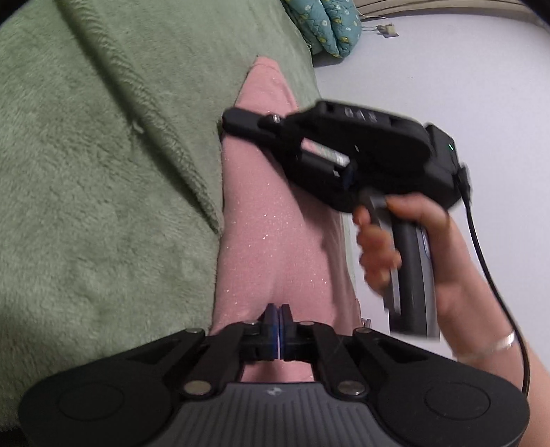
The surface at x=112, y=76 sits 8.4 cm from the camera.
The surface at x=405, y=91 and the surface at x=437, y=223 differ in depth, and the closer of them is the surface at x=437, y=223.
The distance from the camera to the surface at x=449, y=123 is 80.5 cm.
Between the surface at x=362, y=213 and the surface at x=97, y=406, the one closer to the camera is the surface at x=97, y=406.
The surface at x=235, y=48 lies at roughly 21.6 cm from the camera.
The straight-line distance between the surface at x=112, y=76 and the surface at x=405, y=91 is 119.4 cm.
